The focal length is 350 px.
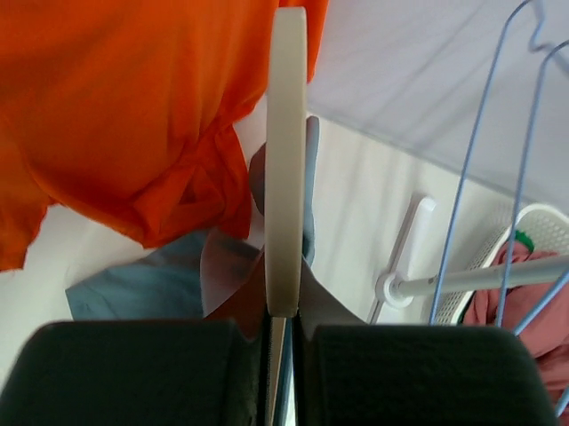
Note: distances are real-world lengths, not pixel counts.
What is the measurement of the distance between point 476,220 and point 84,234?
0.68 m

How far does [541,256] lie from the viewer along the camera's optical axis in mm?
545

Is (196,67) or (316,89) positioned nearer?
(196,67)

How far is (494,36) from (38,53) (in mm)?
474

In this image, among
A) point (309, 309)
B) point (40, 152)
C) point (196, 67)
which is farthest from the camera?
point (196, 67)

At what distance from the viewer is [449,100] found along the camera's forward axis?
0.54 meters

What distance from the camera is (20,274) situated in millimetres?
476

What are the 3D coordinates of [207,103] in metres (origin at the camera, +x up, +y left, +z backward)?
(0.148, 0.105, -0.454)

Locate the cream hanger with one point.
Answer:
[286,160]

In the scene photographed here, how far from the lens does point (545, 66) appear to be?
1.418 feet

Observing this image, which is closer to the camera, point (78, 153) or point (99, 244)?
point (78, 153)

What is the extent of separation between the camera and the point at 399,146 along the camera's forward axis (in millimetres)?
673

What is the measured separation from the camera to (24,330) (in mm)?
460

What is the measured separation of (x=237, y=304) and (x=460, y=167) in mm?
704

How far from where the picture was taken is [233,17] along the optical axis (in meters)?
0.34

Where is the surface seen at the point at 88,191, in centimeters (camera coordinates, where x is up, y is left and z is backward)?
(2.5, 20.3, -35.2)

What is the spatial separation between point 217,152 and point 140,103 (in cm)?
27.3

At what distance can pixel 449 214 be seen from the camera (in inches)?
25.86
